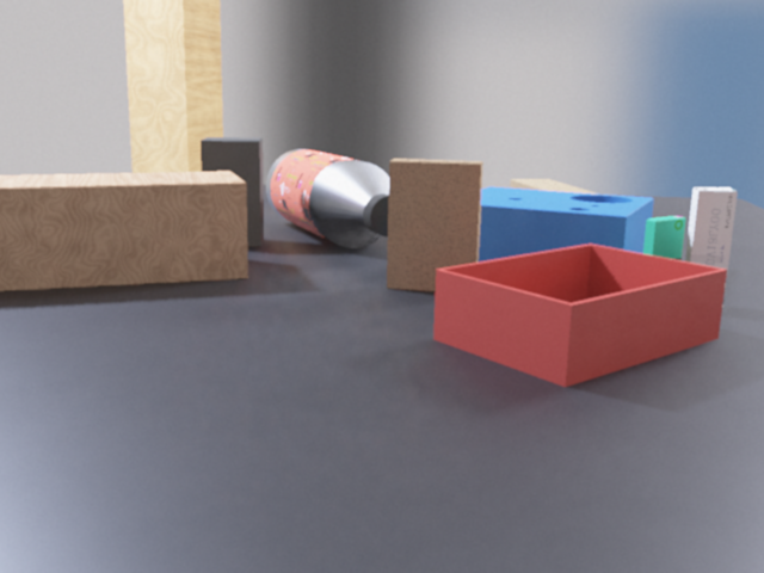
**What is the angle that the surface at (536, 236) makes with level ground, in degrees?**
90

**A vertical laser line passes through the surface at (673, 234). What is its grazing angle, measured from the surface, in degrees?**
0

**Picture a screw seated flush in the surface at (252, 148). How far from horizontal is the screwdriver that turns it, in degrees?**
0

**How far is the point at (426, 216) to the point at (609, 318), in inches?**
7

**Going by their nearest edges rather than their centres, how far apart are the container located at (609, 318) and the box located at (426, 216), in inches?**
2

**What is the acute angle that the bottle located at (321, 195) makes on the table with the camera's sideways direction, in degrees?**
65

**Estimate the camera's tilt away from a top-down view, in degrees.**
76

